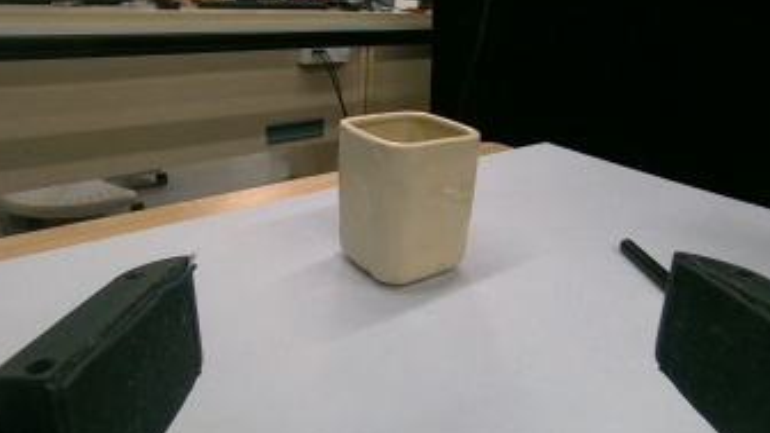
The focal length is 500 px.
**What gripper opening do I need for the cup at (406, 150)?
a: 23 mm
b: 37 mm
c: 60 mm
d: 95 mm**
d

